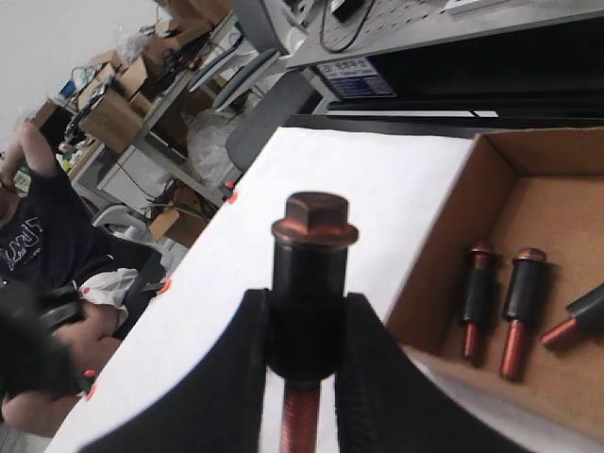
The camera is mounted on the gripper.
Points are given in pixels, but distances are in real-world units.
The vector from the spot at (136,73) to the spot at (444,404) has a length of 7.8 ft.
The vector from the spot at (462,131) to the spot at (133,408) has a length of 1.6 ft.
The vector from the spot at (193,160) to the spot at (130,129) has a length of 1.7 ft.
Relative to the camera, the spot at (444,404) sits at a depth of 0.2 ft.
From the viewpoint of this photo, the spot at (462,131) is 1.4 ft away.
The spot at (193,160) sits 8.5 ft from the camera.
